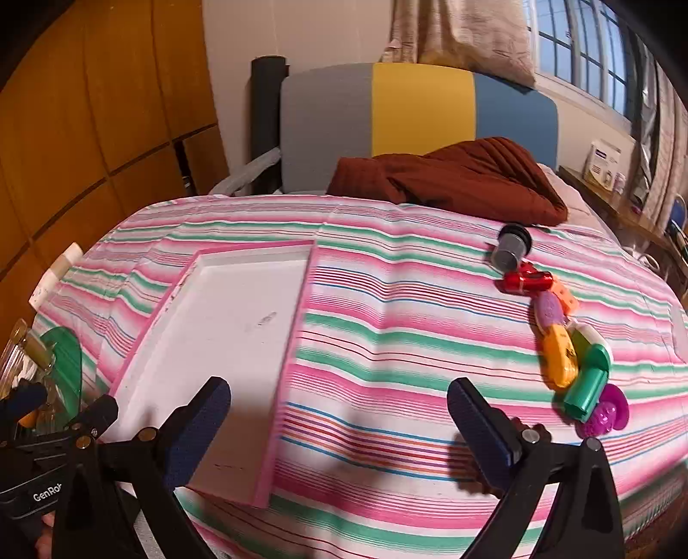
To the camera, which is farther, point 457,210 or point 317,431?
point 457,210

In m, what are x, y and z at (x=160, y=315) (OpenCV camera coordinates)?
(-0.222, 0.019, 0.277)

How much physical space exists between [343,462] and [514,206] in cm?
47.8

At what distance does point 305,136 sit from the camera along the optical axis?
890 mm

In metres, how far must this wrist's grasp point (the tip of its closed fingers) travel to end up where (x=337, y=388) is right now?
0.099

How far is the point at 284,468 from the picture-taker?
168 millimetres

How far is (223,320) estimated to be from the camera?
11.17 inches

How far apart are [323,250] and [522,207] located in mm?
369

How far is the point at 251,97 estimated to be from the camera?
2.969 feet

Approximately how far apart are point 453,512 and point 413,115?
3.378ft

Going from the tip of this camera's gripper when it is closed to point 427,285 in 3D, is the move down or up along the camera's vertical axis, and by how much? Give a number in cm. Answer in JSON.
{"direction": "up", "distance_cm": 5.4}

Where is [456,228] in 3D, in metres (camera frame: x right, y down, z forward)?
(0.197, -0.120, 0.395)

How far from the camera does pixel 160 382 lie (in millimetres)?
227

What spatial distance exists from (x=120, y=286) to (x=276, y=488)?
0.447 m

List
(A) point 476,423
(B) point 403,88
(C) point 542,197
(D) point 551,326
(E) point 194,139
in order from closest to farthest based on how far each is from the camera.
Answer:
1. (A) point 476,423
2. (D) point 551,326
3. (C) point 542,197
4. (B) point 403,88
5. (E) point 194,139

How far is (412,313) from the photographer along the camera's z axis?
27.4 centimetres

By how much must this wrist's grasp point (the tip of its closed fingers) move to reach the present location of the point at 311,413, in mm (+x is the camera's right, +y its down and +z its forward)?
(-23, 56, 72)

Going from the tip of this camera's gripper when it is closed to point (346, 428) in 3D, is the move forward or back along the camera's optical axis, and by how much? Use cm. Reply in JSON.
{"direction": "forward", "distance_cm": 6.6}

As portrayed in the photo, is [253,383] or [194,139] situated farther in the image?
[194,139]

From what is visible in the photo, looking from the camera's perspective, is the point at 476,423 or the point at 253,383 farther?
the point at 253,383

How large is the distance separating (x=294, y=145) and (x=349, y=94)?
30.2cm

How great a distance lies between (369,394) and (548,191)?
0.524 m

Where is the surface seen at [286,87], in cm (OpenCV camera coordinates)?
(-21.0, -86.1, 79.8)

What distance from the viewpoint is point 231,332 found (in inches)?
10.63

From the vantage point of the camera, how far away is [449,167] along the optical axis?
1.646 feet

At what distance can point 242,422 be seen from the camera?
0.196 m

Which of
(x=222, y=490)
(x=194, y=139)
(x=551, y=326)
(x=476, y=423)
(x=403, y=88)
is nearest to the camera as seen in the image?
(x=476, y=423)
